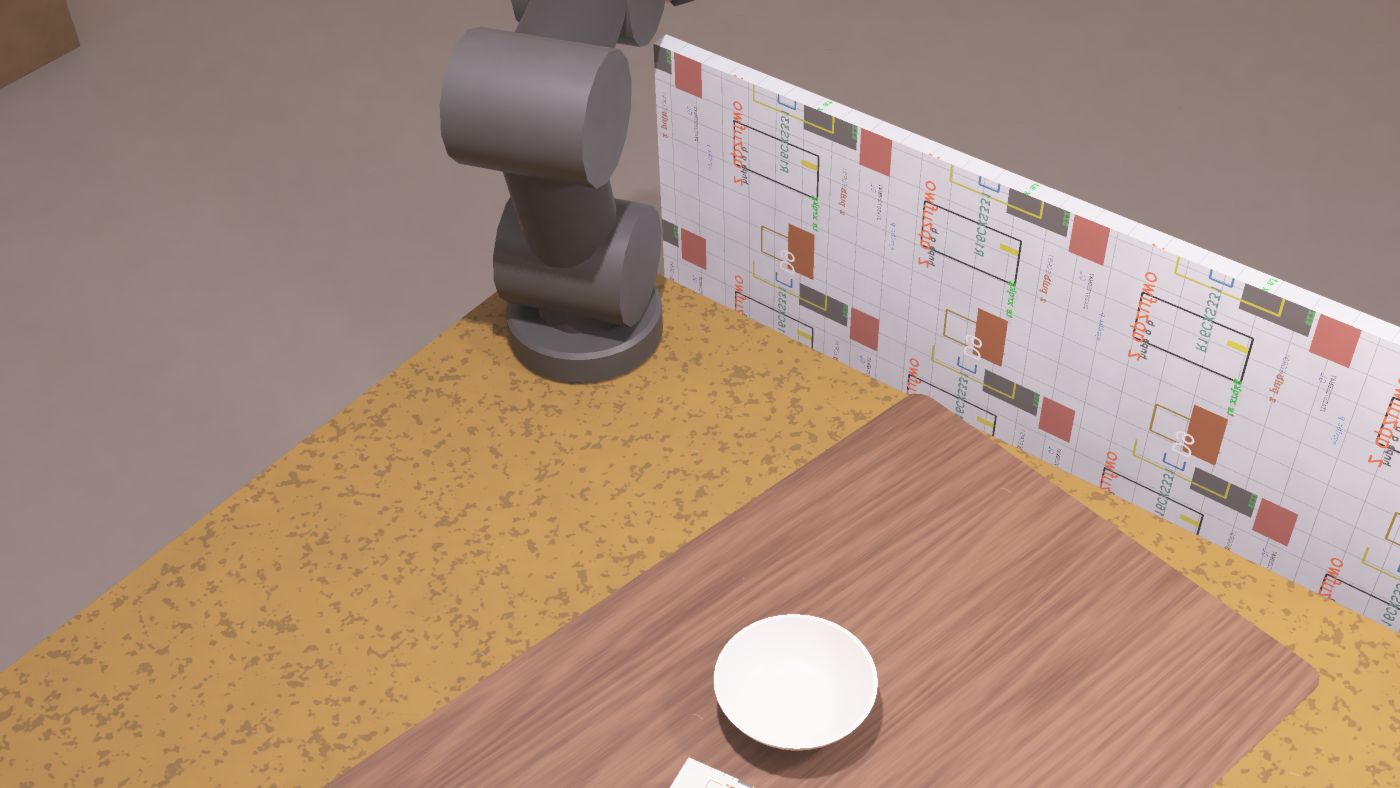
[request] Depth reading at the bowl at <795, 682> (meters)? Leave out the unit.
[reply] 1.19
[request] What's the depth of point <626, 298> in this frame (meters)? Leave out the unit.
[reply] 1.38
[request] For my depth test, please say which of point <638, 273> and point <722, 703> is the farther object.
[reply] point <638, 273>
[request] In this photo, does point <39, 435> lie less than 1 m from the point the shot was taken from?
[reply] no
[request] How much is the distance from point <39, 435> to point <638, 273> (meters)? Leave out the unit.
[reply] 1.52
